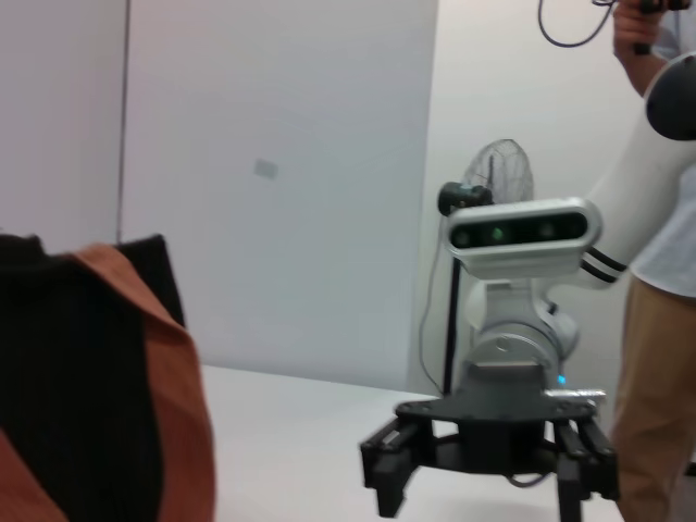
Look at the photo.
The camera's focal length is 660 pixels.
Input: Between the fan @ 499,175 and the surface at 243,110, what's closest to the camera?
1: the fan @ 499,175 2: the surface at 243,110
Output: 2
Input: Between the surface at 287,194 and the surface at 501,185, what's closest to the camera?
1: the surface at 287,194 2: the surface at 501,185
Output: 1
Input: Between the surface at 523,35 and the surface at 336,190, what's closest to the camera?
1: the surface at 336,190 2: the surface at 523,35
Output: 1
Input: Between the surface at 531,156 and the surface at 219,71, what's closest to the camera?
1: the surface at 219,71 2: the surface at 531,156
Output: 1
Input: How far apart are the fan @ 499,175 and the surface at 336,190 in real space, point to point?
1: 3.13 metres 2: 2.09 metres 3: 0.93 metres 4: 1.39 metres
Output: 4
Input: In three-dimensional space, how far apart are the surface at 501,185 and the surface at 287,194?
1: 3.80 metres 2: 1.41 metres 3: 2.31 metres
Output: 2
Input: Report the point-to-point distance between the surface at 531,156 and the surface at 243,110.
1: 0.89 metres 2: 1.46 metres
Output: 2
